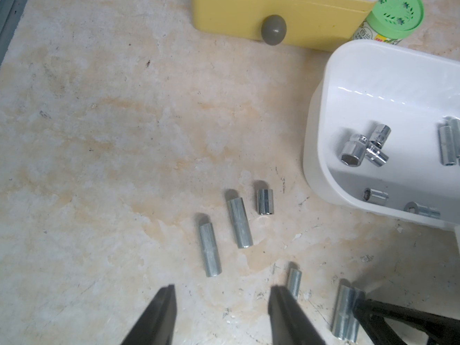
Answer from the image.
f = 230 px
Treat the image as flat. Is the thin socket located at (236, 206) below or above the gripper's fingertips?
The thin socket located at (236, 206) appears above the gripper's fingertips in the image.
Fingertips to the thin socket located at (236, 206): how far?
14.9 centimeters away.
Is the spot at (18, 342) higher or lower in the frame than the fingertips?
In the frame, the spot at (18, 342) appears lower than the fingertips.
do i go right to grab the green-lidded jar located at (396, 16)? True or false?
True
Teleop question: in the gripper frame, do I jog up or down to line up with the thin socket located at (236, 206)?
The gripper should go down.
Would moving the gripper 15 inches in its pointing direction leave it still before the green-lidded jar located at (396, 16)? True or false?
False
